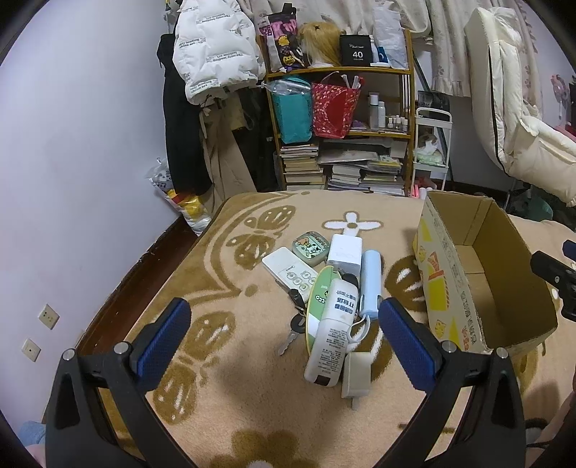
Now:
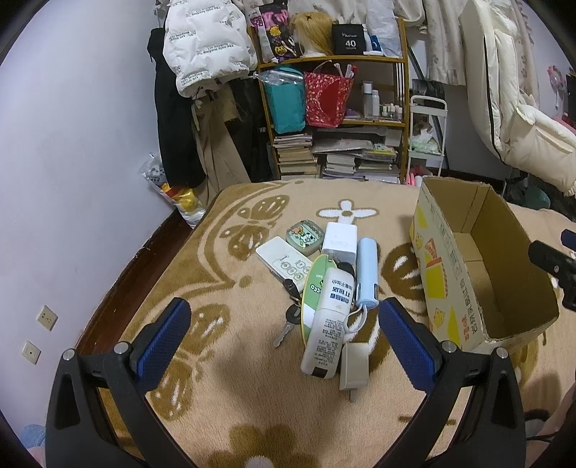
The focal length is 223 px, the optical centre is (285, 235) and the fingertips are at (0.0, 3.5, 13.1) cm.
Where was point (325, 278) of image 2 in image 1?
[330, 288]
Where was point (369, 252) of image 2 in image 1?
[374, 264]
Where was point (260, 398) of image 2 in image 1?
[264, 404]
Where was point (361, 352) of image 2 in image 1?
[363, 361]
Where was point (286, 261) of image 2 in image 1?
[292, 272]
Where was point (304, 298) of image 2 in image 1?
[308, 308]
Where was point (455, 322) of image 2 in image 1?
[456, 333]
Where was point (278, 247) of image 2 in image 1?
[284, 258]
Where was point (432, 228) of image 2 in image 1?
[435, 241]
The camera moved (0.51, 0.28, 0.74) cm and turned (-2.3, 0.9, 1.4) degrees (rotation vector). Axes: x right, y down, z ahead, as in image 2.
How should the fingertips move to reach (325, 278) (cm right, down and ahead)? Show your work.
Same point in image 1: (330, 288)
Lens distortion: small
With the camera's turn undone = (330, 288) rotated by (2.3, -0.9, -1.4) degrees = (327, 277)
Disparity in x = 327 - 325 = 2 px, too small to triangulate
Depth ≈ 28.2 cm
Right of the camera ≈ 5.3 cm
Down from the camera ≈ 5.6 cm
Offset = (right, down, depth) - fingertips = (5.3, 5.6, 28.2) - (0.0, 3.5, 13.1) = (5.3, 2.1, 15.1) cm
Is that point where the fingertips would close? no
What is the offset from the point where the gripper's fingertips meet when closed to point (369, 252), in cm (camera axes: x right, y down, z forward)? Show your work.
Same point in image 1: (374, 264)
Lens distortion: small
With the camera's turn undone = (374, 264) rotated by (2.3, -0.9, -1.4) degrees = (370, 253)
Disparity in x = 370 - 369 = 1 px, too small to triangulate
Depth ≈ 30.7 cm
Right of the camera ≈ 12.3 cm
Down from the camera ≈ 2.5 cm
Offset = (right, down, depth) - fingertips = (12.3, 2.5, 30.7) - (0.0, 3.5, 13.1) = (12.3, -1.0, 17.6) cm
Is that point where the fingertips would close? no
